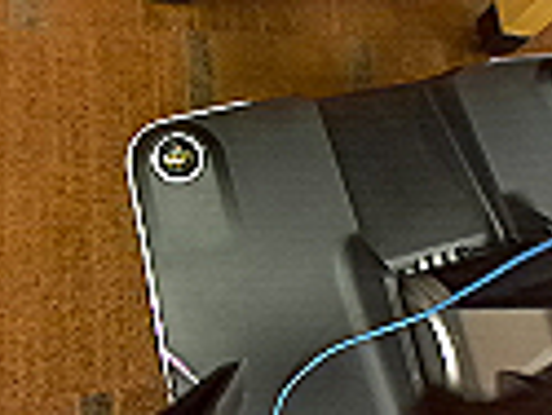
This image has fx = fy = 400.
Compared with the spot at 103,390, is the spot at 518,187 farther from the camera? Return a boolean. false
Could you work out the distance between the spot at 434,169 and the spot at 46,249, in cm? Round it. approx. 61 cm
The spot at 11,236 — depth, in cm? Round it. approx. 68 cm
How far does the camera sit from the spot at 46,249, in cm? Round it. approx. 68 cm
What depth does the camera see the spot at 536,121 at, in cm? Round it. approx. 50 cm
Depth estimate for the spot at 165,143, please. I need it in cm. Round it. approx. 44 cm
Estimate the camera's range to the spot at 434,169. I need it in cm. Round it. approx. 50 cm
